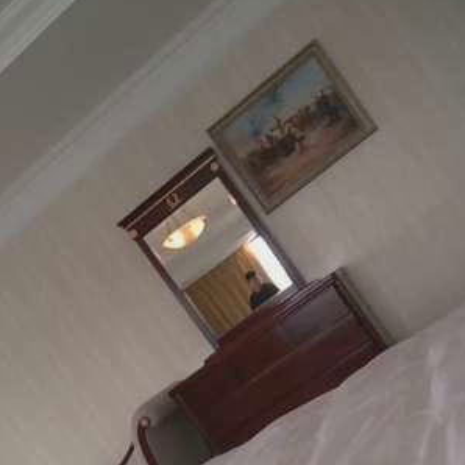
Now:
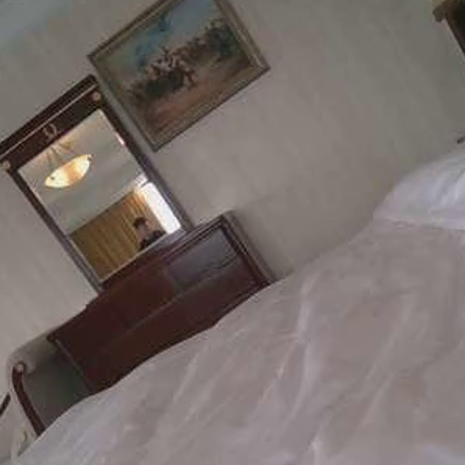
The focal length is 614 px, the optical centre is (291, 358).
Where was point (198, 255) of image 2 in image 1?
[311, 312]
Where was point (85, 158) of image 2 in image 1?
[200, 219]
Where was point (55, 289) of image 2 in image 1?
[175, 346]
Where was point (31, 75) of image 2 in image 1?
[156, 151]
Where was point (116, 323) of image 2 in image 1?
[232, 379]
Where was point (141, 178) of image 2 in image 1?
[251, 234]
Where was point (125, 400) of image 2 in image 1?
out of view
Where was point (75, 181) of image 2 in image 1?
[191, 241]
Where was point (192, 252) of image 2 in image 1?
[305, 309]
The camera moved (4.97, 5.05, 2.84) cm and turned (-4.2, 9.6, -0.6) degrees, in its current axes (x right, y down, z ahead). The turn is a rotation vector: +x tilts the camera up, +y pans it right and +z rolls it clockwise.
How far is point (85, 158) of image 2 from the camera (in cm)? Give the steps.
Match in image 1: (200, 219)
Lens distortion: small
Without the rotation = (200, 219) rotated by (4.2, -9.6, 0.6) degrees = (90, 162)
Disparity in x = 90 − 85 = 5 px, too small to triangulate
Estimated depth ≈ 342.5 cm
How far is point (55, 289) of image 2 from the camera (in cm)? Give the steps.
Match in image 1: (175, 346)
Lens distortion: small
Without the rotation = (175, 346) rotated by (4.2, -9.6, 0.6) degrees = (63, 297)
Disparity in x = 63 − 55 = 8 px, too small to triangulate
Estimated depth ≈ 363.2 cm
